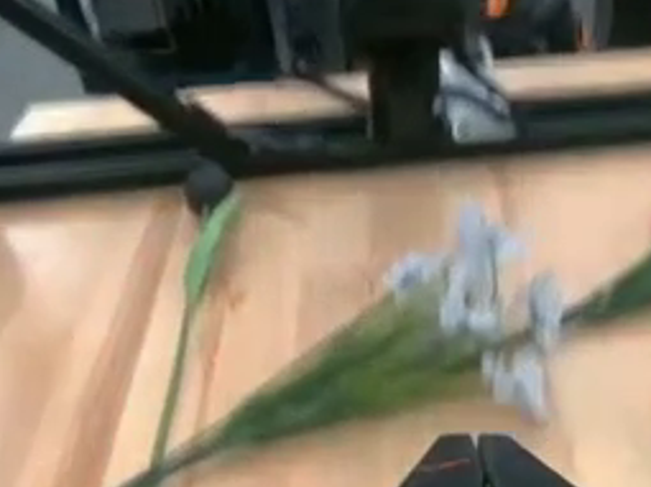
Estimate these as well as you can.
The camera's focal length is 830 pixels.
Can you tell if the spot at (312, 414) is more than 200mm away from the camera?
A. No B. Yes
B.
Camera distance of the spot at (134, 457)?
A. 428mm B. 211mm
A.
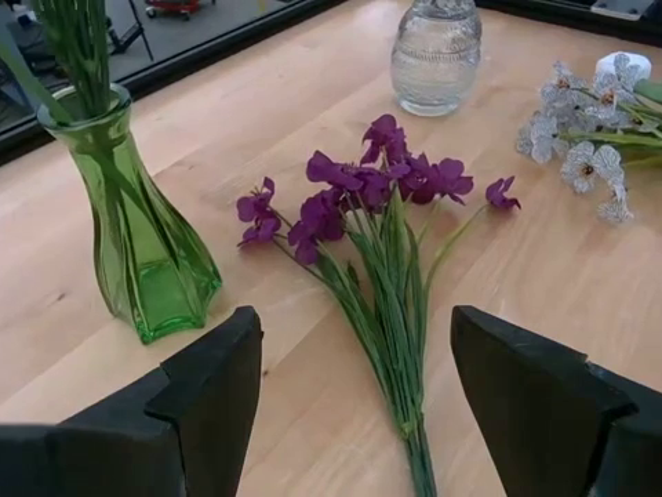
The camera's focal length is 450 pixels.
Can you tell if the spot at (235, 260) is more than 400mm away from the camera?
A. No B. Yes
A.
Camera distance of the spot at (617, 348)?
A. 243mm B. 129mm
A.
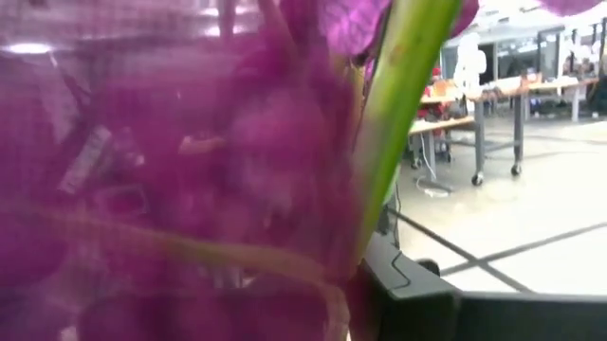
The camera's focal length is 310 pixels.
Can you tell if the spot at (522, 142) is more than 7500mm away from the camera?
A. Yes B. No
B.
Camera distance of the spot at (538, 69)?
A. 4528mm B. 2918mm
A.
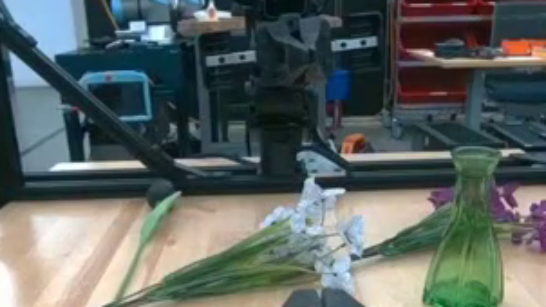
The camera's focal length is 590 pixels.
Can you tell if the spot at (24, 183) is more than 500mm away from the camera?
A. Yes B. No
A.
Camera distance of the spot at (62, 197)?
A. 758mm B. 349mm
A.
